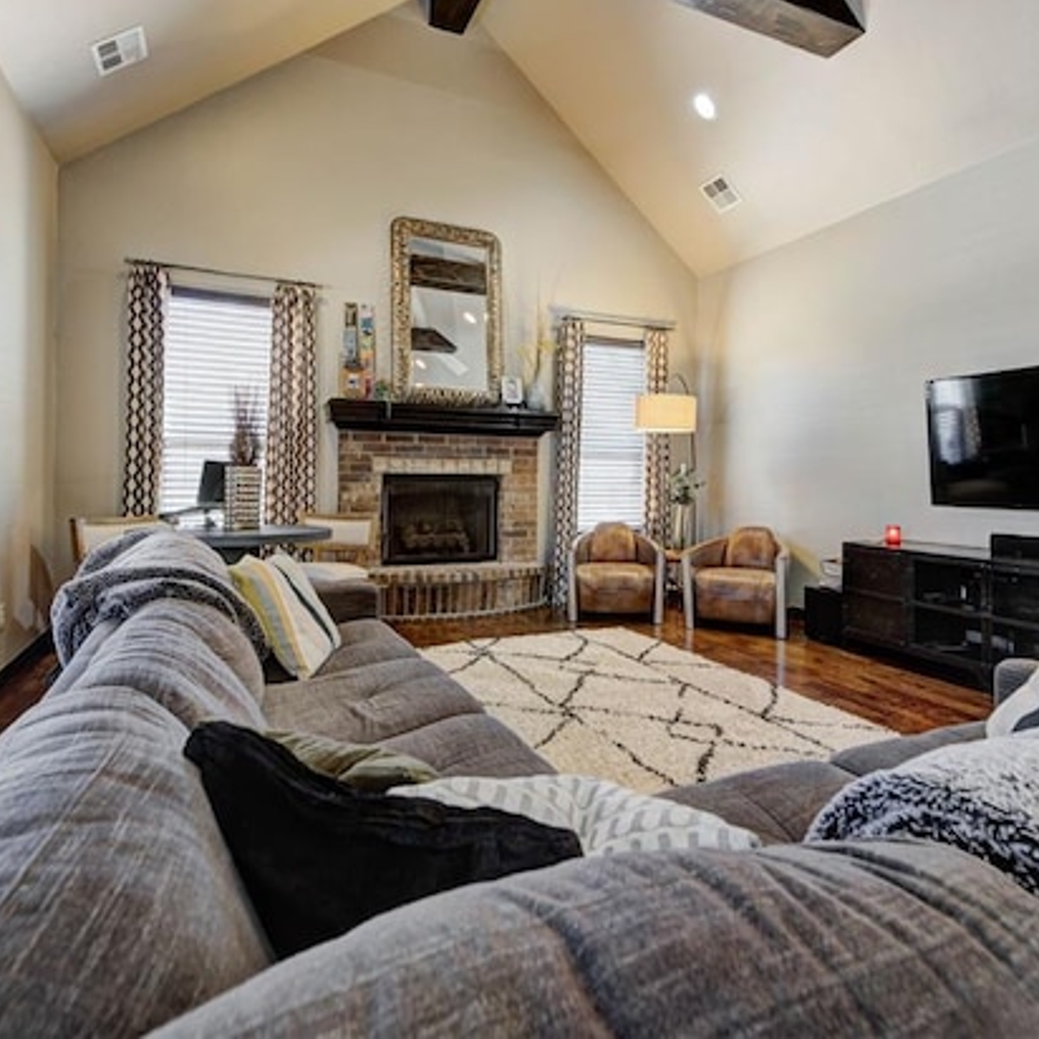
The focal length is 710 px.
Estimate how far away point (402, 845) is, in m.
0.624
